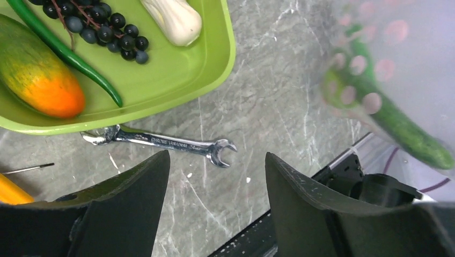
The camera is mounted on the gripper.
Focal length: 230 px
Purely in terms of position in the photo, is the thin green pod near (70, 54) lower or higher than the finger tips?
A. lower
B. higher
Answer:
B
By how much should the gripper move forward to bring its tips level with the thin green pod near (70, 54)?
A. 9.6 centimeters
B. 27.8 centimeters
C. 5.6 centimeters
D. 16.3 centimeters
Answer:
D
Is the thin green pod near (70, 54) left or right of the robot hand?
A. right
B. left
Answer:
B
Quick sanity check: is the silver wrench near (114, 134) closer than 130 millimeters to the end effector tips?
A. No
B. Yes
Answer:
A
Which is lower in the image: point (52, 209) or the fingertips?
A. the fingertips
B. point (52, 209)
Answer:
B
